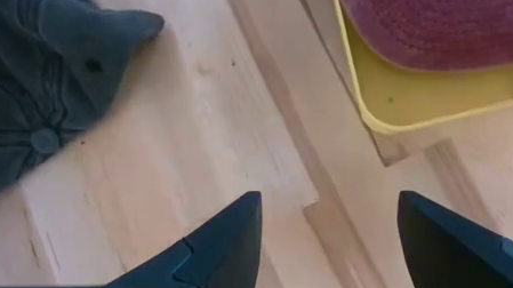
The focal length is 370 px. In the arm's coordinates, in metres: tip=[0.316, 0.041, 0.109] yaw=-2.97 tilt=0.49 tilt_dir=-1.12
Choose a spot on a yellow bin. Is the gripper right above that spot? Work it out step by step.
Yellow bin: pixel (454, 93)
Spot straight below the gripper: (348, 203)
Offset right in the image ≈ 0.065 m
Offset up in the image ≈ 0.067 m
Image right, in the arm's axes = (cos(yaw), sin(yaw)) = (cos(-2.97), sin(-2.97)) = (-0.985, -0.171)
Image up, in the arm's axes = (-sin(yaw), cos(yaw)) = (0.171, -0.985)
Move = offset right * image right + offset up * image up = 0.065 * (-0.985, -0.171) + 0.067 * (0.171, -0.985) = (-0.053, -0.077) m
Goal = tip + move = (0.316, 0.041) + (-0.053, -0.077) = (0.263, -0.036) m
Length of the move = sqrt((-0.053)^2 + (-0.077)^2) = 0.093 m
Lined up (within 0.02 m)? 0.093 >= 0.02, so no
